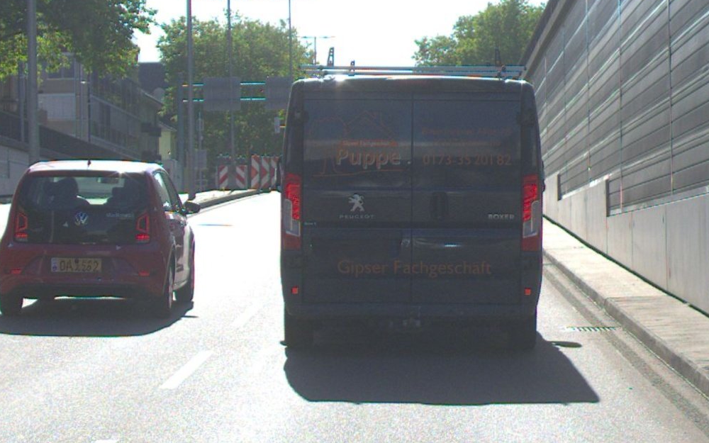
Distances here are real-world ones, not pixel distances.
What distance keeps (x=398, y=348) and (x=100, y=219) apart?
3664 millimetres

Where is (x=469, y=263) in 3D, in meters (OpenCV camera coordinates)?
(0.85, 0.31, 18.15)

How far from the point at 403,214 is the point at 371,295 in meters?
0.65

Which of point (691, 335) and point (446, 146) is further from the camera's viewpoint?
point (691, 335)

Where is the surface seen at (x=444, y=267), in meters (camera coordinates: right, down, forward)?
(0.68, 0.34, 18.22)

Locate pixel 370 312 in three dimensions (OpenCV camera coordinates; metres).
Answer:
(0.12, 0.68, 18.19)

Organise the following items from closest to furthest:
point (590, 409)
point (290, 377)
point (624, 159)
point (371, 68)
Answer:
point (590, 409) → point (290, 377) → point (371, 68) → point (624, 159)

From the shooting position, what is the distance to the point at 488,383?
54.6 feet

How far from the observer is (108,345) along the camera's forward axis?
64.6 feet

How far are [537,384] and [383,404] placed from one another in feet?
5.53

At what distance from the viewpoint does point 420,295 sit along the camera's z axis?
59.7 feet

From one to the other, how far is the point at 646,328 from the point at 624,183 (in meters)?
11.1

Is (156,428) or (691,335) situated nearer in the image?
(156,428)

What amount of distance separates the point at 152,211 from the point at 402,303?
4.58m

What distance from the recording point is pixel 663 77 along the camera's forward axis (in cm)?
2731

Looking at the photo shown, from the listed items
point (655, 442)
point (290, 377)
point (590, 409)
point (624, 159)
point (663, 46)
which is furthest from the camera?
point (624, 159)

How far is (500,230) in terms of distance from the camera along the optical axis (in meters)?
18.2

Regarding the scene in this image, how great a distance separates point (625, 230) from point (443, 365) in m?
14.8

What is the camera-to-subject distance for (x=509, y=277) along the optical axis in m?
18.1

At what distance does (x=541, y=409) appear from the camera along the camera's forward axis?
49.5ft

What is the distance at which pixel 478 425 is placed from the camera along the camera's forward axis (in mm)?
14156

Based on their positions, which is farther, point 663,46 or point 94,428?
point 663,46

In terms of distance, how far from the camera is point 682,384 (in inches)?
663
